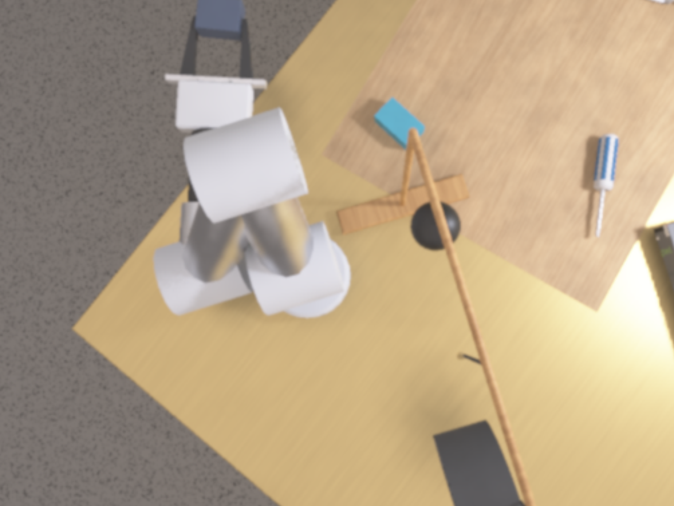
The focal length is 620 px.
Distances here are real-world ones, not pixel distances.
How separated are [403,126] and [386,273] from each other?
0.180 meters

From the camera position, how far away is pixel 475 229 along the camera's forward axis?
75.4 cm

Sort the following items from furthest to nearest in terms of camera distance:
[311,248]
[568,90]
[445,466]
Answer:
[568,90] → [311,248] → [445,466]

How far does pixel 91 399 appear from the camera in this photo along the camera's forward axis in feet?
5.061

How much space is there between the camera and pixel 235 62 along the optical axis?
1.612 metres

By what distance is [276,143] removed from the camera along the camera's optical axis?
490 mm

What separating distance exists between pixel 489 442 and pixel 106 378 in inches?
49.55

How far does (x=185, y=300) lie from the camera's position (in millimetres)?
645

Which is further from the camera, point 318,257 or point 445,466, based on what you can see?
point 318,257

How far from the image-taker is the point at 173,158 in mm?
1595

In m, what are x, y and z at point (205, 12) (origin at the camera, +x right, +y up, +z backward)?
(-0.140, 0.257, -0.661)

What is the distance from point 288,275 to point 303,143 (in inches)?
9.42

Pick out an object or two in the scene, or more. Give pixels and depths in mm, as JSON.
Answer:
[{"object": "block", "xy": [397, 122], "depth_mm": 753}, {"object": "ball", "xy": [429, 226], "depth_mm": 474}, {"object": "screwdriver", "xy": [604, 170], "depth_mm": 728}]

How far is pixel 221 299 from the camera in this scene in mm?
659

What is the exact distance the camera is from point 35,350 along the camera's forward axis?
5.142 feet

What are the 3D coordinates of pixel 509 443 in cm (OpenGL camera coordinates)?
(12.0, -13.3, -43.6)

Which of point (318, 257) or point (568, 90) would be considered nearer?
point (318, 257)

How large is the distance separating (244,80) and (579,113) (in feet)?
1.341
